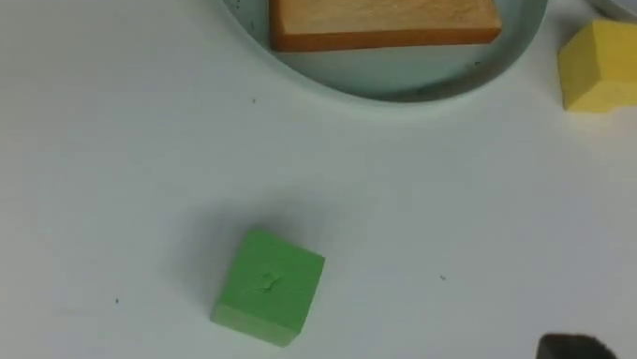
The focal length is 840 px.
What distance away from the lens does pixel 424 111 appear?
0.421m

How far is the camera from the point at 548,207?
16.52 inches

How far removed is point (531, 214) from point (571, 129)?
55mm

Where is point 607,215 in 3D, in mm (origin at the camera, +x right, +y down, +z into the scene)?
(145, 18, 426)

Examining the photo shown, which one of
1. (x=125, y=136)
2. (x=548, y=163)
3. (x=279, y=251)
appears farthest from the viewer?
(x=548, y=163)

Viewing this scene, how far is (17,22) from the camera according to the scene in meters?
0.385

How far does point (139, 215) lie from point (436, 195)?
140 millimetres

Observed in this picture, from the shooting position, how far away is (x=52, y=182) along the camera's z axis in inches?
14.30

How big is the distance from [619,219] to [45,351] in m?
0.280

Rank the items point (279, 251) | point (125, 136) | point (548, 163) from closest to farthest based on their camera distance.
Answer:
point (279, 251)
point (125, 136)
point (548, 163)

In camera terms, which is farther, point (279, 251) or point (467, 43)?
point (467, 43)

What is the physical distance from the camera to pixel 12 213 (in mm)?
355

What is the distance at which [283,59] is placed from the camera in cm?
40.8

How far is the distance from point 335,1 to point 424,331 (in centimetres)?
16.1

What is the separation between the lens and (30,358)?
0.337 m

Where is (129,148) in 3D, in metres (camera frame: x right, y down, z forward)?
(-0.084, -0.014, 0.377)

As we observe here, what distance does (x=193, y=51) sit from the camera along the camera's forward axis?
15.79 inches

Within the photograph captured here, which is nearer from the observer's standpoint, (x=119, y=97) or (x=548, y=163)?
(x=119, y=97)

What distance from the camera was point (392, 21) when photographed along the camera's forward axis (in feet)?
1.352

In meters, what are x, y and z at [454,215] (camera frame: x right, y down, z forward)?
(0.065, 0.017, 0.405)

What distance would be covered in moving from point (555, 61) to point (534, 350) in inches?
6.14

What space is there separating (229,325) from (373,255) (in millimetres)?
77

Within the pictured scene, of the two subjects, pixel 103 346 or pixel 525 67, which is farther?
pixel 525 67
